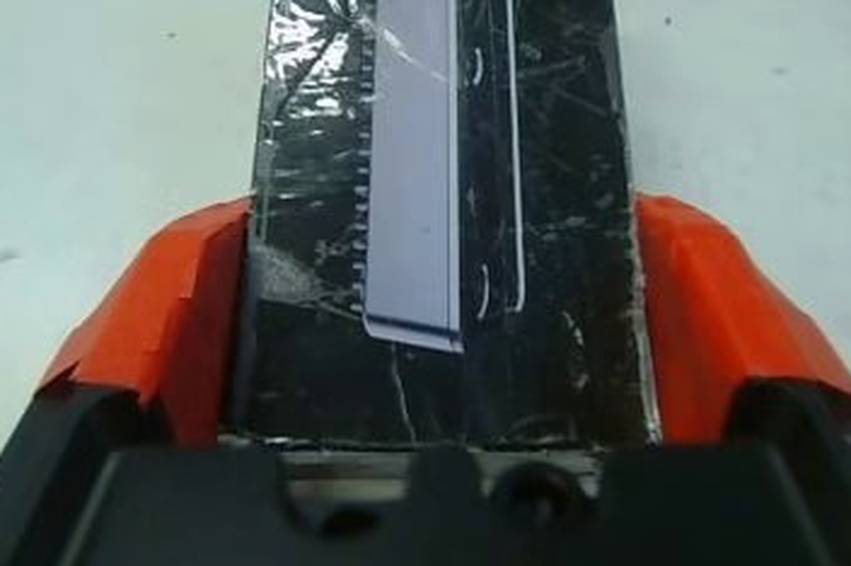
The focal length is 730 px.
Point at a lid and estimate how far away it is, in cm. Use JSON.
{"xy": [433, 139], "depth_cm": 11.5}
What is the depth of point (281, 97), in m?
0.118
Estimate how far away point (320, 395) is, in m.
0.099
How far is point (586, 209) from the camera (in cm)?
11.1
